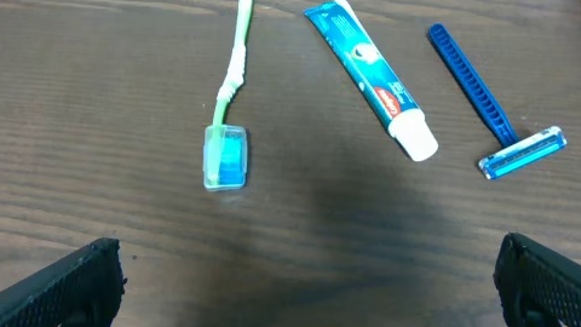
**How far does the hand have to reach forward to get level with the blue razor, in m? Number only.**
0.114

**How far does the hand have to reach forward to get level with the toothpaste tube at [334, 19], in m? Number only.**
0.200

**How far sideways must you move the gripper to be aligned with the toothpaste tube, in m? Number only. Use signs: + is right.**
0.024

**Is the blue razor rightward of where the gripper currently is? (Y/N)**
Y

